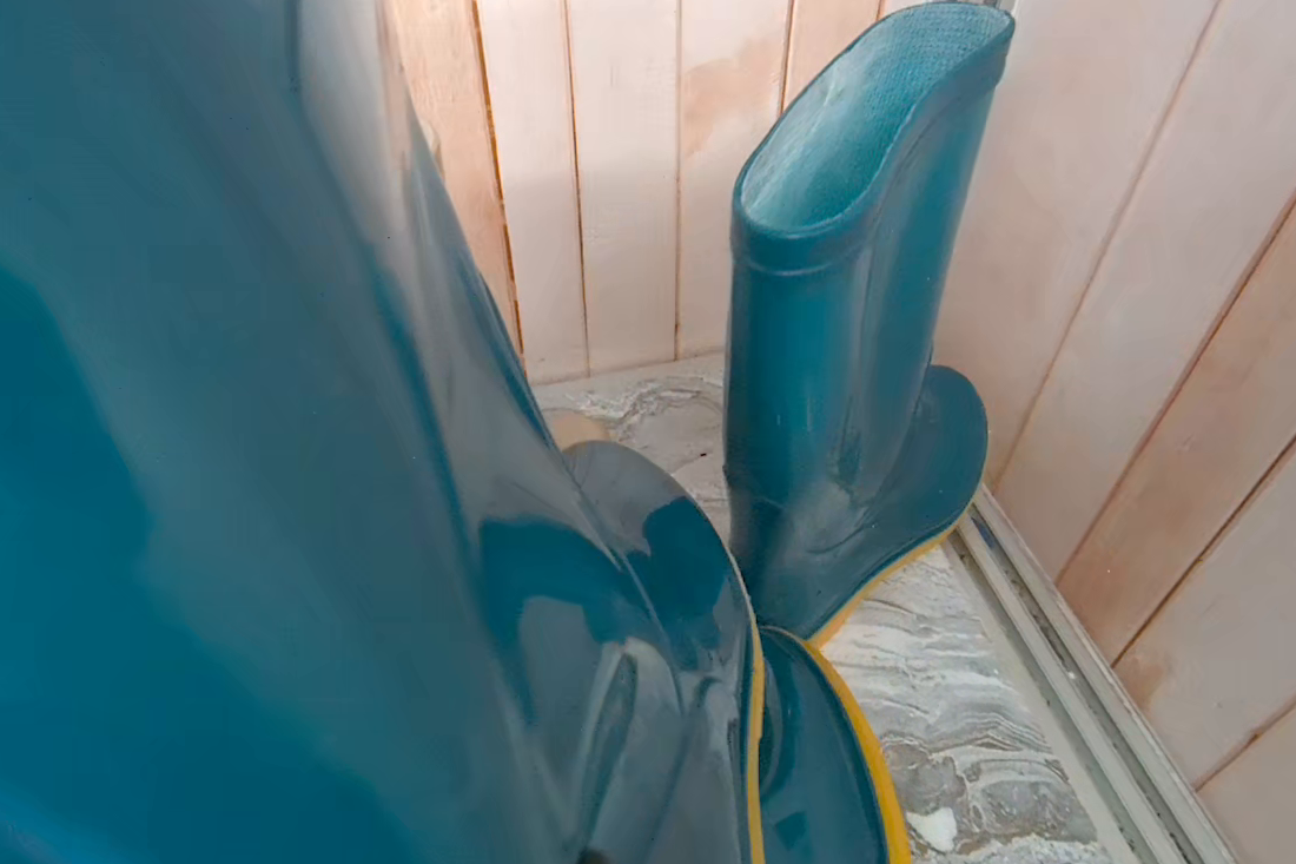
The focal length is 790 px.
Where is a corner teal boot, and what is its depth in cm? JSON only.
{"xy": [854, 134], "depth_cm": 25.8}
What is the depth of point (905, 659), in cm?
43.1
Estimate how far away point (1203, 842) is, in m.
0.388
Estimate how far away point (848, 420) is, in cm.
29.7
